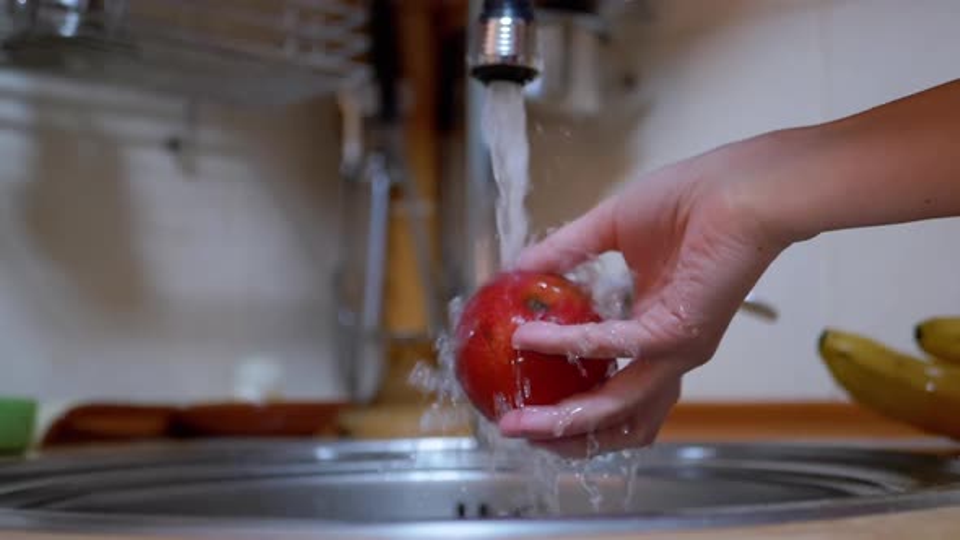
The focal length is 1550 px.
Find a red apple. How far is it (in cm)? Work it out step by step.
Position in the image: (513, 366)
Edges: (477, 407), (567, 280)
Span in pixels = sqrt((567 - 477)^2 + (407 - 280)^2) = 156 px
Actual span: about 6.9 cm
Depth = focal length * actual span / span in pixels = 1550 * 6.9 / 156 = 68.6 cm
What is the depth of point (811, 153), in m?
0.617
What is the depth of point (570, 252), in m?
0.753
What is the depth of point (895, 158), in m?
0.601
